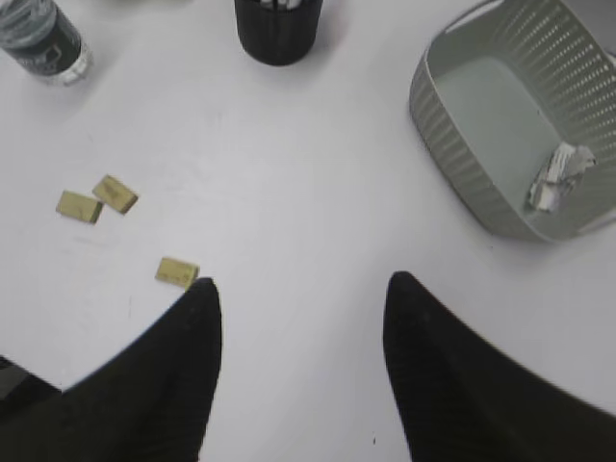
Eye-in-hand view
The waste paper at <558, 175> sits 0.452 m from the camera.
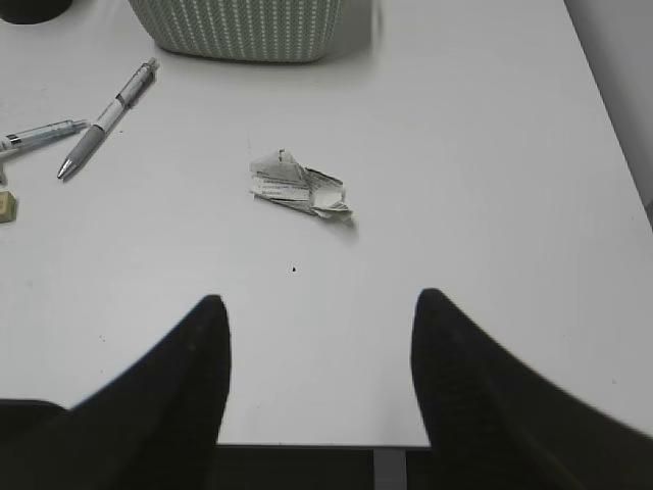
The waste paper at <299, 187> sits 0.386 m from the camera.
